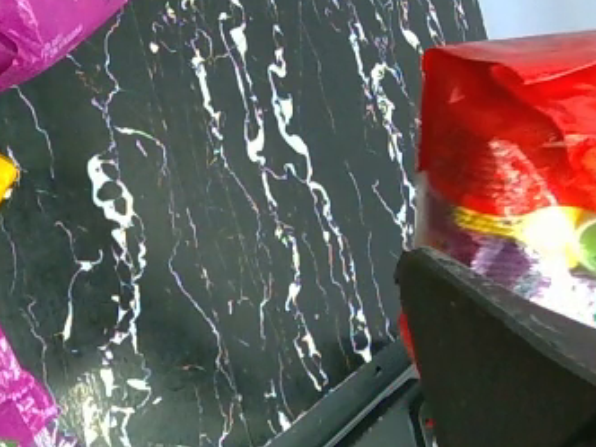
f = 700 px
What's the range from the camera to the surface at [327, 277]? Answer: 51.8 cm
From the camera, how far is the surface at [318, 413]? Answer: 49.8 cm
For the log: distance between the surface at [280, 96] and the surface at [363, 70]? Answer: 11.9 cm
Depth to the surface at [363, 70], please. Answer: 59.2 cm
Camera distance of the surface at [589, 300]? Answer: 29.0 cm
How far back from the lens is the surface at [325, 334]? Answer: 51.0 cm
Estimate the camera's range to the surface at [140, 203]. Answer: 39.0 cm
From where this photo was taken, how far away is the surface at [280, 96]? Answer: 50.0 cm
